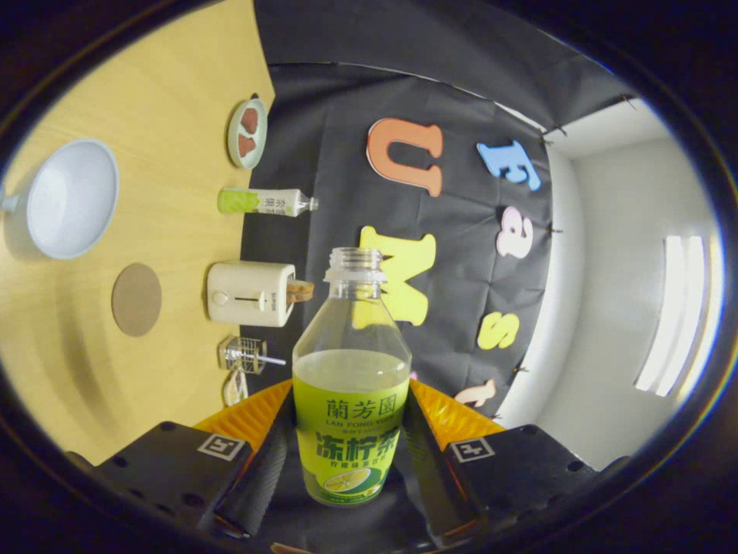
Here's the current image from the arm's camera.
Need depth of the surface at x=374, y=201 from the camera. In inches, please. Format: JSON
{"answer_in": 29.0}
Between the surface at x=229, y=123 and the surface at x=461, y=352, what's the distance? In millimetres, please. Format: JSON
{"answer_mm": 1132}
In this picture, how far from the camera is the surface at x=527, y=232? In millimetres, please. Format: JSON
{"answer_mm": 920}
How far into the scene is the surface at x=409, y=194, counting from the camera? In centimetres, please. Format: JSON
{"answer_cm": 76.4}
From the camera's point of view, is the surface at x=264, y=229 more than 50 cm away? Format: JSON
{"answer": true}
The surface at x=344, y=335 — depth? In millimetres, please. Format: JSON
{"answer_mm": 106}
